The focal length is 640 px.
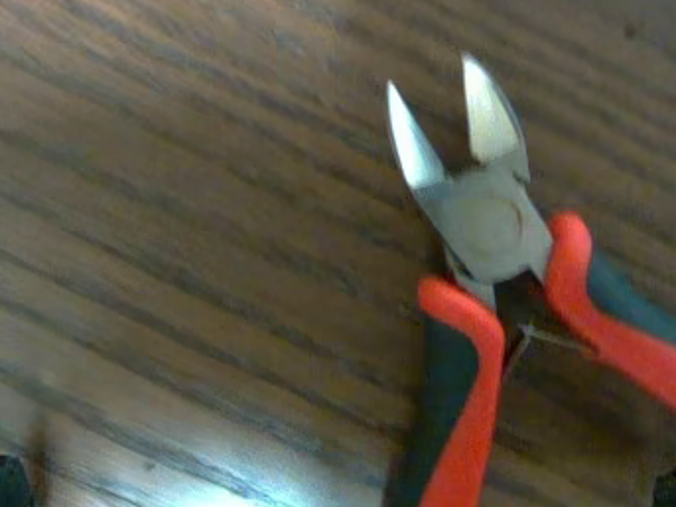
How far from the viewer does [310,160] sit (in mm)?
94

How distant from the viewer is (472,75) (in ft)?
0.300

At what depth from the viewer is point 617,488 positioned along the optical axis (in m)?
0.101

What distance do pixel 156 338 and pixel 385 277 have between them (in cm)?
3.6

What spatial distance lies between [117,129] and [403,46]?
0.043 meters

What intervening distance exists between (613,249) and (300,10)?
0.192ft

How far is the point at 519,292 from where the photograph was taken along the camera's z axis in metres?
0.096

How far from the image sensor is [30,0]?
91 millimetres

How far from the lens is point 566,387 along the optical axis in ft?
0.324

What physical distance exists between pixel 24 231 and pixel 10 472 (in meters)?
0.035

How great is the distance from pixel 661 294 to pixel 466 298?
0.104 ft

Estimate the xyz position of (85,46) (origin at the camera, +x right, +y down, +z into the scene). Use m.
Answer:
(-0.036, -0.030, 0.092)

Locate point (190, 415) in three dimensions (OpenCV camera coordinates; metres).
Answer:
(-0.023, 0.025, 0.098)

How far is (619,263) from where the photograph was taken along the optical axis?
0.097 meters

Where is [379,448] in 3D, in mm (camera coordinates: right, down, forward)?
(6, 30, 99)

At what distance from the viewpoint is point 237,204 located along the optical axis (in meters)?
0.095

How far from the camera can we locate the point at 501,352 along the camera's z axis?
0.094 m

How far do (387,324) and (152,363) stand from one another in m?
0.036
